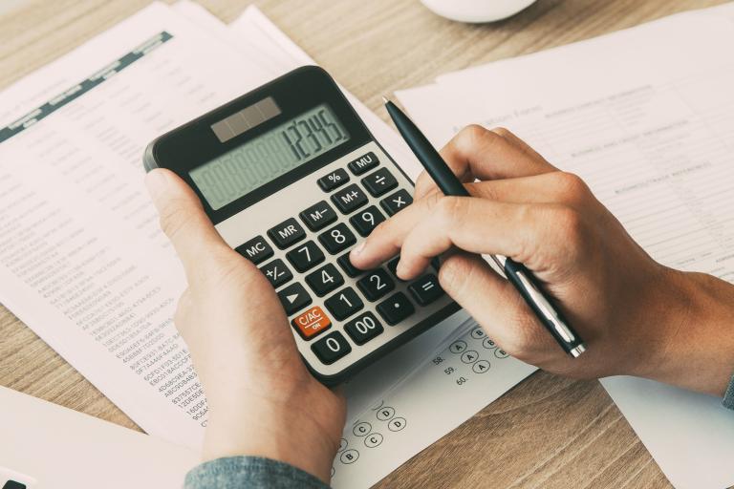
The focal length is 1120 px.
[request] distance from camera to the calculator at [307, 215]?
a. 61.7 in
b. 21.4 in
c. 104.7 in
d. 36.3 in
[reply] b
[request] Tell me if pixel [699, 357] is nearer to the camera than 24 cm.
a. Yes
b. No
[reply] b
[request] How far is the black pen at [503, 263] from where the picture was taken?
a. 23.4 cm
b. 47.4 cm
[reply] b
